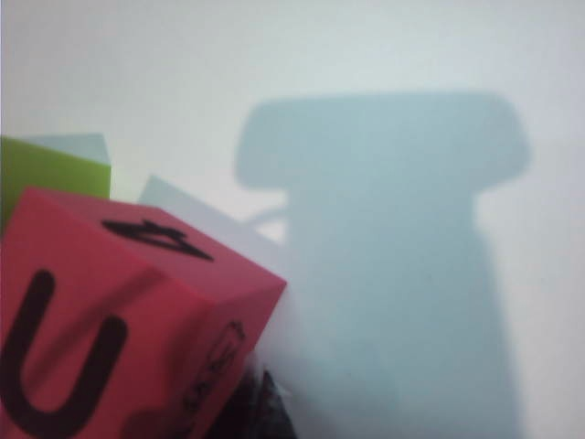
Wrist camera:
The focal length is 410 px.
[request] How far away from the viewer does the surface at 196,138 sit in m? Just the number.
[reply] 0.134
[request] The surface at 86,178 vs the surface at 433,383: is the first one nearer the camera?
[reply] no
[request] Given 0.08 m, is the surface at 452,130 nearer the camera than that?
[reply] no
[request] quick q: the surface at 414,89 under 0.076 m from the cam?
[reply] no
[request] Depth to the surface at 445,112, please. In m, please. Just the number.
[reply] 0.115
